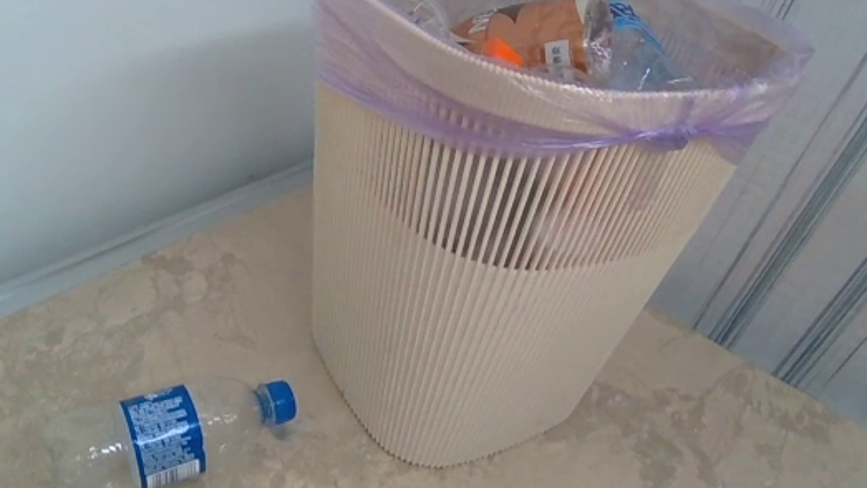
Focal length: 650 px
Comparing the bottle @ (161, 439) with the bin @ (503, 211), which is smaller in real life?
bottle
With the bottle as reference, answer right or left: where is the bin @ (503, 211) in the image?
right
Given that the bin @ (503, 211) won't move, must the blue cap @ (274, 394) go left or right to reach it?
right
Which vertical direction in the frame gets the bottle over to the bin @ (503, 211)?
up
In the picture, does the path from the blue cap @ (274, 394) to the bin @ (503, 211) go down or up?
up
